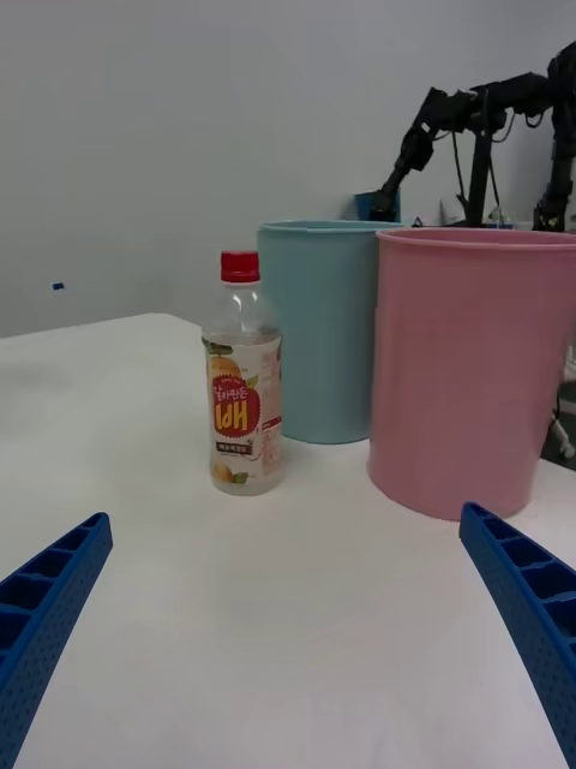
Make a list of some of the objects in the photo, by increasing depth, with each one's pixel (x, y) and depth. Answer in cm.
- pink bin: [475, 327], 32.6 cm
- plastic bottle: [241, 343], 37.0 cm
- light blue bin: [319, 278], 44.1 cm

